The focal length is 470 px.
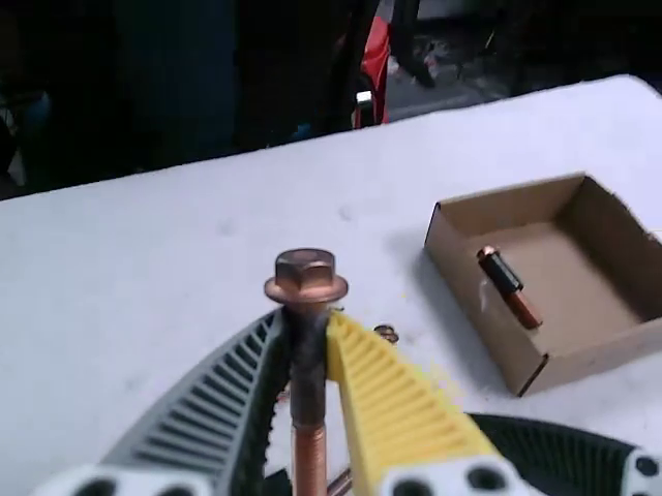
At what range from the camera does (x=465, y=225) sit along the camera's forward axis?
38.6cm

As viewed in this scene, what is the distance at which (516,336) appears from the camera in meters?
0.284

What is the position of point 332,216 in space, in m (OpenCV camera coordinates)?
(0.009, -0.021, 0.397)

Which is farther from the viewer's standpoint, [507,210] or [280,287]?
[507,210]

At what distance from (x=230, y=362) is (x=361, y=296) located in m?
0.250

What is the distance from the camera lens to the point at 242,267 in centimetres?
35.4

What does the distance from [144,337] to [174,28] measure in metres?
0.243

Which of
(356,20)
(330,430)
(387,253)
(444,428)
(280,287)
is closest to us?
(444,428)

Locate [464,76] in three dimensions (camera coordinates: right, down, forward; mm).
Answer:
(521, -602, 1723)

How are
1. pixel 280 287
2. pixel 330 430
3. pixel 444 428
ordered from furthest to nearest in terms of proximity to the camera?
pixel 330 430 > pixel 280 287 > pixel 444 428

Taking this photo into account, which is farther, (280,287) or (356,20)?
(356,20)

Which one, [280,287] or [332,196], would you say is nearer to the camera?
[280,287]

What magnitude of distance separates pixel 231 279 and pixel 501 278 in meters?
0.196

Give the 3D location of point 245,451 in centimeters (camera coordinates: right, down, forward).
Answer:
(-1.3, 3.6, 8.0)

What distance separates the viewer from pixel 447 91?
1.657m

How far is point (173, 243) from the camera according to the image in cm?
36.4

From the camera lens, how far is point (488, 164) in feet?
1.516

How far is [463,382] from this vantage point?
309 mm

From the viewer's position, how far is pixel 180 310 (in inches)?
12.83

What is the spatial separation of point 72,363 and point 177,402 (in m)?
0.246

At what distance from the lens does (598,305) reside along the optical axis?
1.179ft

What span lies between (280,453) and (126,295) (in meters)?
0.154
